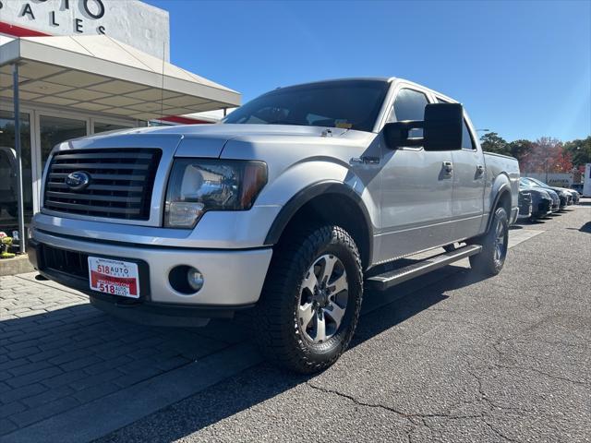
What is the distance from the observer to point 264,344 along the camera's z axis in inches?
110

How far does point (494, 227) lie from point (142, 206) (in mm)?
4815

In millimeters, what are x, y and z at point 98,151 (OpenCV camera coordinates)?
(-1224, -433, 2943)

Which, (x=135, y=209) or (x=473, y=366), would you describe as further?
(x=473, y=366)

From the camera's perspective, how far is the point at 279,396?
282 centimetres

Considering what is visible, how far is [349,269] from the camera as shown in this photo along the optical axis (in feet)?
10.6

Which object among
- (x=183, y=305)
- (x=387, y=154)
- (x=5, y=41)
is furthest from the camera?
(x=5, y=41)

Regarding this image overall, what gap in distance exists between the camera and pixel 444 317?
4.41 metres

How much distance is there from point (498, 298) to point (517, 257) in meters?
3.30

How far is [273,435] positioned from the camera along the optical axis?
7.89ft

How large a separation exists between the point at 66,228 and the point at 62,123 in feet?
25.4

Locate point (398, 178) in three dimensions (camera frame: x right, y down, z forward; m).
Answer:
(0.81, -0.34, 3.73)

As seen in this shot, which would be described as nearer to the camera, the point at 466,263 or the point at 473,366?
the point at 473,366

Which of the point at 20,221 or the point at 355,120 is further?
the point at 20,221

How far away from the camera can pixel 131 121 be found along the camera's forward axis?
1066 cm

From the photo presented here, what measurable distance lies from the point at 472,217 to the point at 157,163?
150 inches

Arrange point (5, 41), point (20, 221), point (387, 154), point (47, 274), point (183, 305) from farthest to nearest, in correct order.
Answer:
point (5, 41) > point (20, 221) > point (387, 154) > point (47, 274) > point (183, 305)

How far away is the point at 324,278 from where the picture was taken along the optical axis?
10.1ft

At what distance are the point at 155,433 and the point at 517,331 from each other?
3.09m

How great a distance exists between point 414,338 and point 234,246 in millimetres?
2039

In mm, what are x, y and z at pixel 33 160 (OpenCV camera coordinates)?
(-5066, -1188, 9172)

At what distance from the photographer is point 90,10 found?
10.8m

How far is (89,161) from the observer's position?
118 inches
